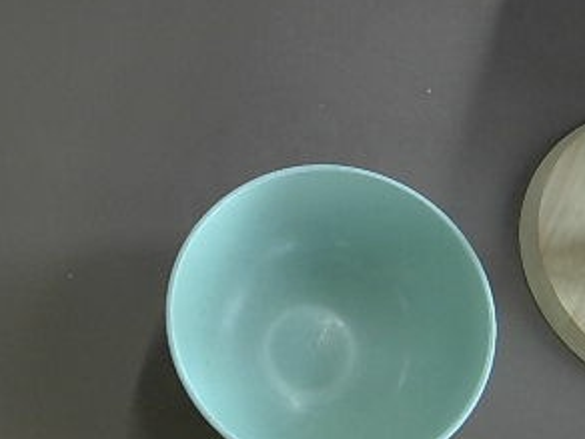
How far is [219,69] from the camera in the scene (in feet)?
1.604

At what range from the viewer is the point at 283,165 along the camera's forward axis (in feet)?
1.546

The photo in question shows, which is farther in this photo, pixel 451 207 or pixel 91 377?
pixel 451 207

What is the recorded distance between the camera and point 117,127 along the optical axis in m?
0.470

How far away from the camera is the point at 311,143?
1.566 feet

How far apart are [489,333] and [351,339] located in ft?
0.222

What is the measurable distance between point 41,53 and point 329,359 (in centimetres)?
22.1

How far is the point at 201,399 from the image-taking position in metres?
0.363

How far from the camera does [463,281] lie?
1.313 ft

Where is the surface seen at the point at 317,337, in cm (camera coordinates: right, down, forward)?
(1.1, 5.4, 42.8)

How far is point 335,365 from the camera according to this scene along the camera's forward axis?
42.4 cm

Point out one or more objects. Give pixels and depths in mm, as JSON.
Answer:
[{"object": "green bowl", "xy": [331, 319], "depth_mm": 430}]

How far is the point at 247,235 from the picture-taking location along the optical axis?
413 mm

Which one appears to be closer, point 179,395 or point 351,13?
point 179,395

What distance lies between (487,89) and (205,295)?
0.641ft

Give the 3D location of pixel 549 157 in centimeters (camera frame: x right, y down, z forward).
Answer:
(12.6, -3.0, 48.2)

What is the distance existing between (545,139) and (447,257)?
4.71 inches

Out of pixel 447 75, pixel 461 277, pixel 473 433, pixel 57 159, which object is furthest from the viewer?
pixel 447 75
